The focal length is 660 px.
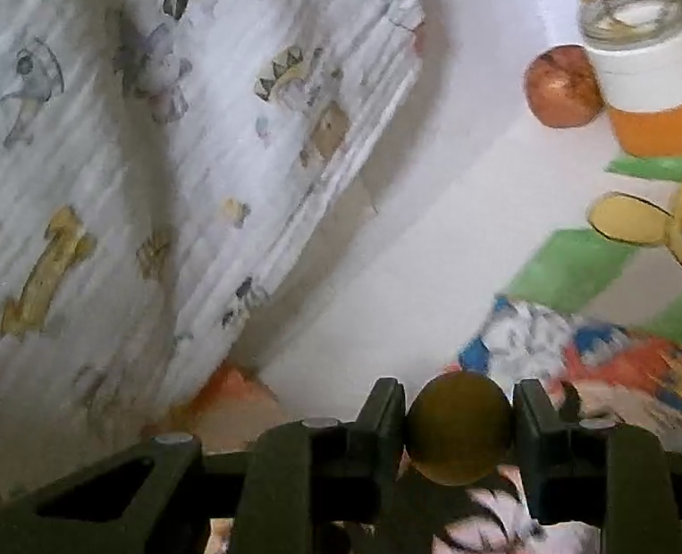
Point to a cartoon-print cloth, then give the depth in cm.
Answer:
(4,24), 26.7 cm

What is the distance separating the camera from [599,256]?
389 mm

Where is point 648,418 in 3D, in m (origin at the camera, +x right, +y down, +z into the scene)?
(0.148, 0.072, 0.298)

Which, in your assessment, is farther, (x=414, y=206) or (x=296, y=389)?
(x=414, y=206)

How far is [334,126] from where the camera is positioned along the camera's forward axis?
1.304 ft

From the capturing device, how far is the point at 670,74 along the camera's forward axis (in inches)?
14.43

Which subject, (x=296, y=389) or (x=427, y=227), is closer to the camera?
(x=296, y=389)

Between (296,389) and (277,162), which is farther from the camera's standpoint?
(296,389)

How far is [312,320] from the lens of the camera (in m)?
0.464

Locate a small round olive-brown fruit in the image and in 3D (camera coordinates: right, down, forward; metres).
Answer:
[458, 426], at (0.022, 0.030, 0.129)

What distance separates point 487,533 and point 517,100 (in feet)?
1.201

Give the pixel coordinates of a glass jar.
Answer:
(657,78)

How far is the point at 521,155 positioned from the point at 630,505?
1.500 ft

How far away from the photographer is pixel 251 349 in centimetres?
44.6

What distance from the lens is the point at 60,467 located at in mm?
355

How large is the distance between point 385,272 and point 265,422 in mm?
136

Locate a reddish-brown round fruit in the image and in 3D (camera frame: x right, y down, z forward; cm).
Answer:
(563, 87), at (16.2, -14.1, 46.1)

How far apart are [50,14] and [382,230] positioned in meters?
0.284

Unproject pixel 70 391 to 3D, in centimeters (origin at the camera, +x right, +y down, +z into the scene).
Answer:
(-15.2, 6.4, 34.7)

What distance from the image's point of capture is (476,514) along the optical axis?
0.307 meters

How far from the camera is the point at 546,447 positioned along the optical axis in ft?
0.321
